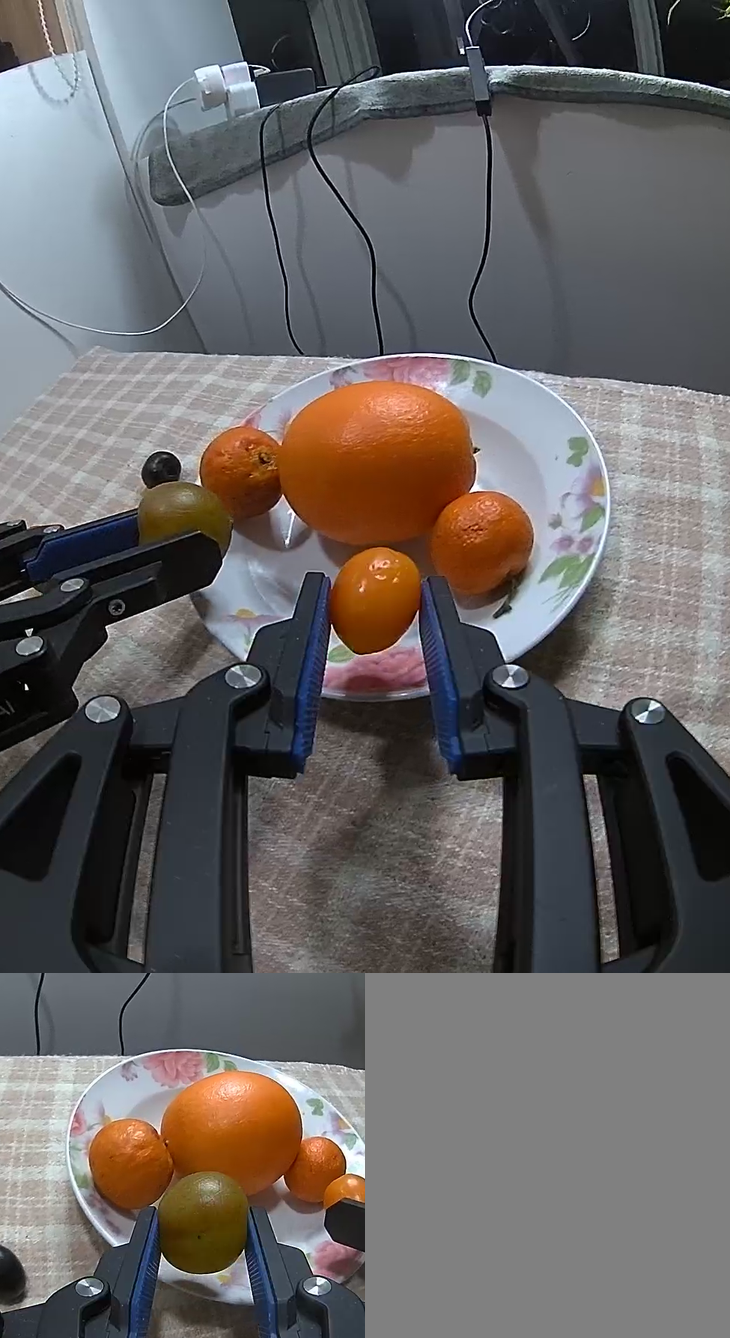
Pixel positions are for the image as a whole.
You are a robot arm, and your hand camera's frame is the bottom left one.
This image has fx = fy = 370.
How broad is the greenish mandarin at [202, 1222], in centimeters?
2.8 cm
Depth to the smaller mandarin at [315, 1168], please. (in centimeters)
18.7 cm
closer one? the large orange at [230, 1124] / the flowered plate at [114, 1096]
the large orange
For the log: distance between the greenish mandarin at [202, 1222] and the large orange at [230, 1124], in centimeters?
6.5 cm
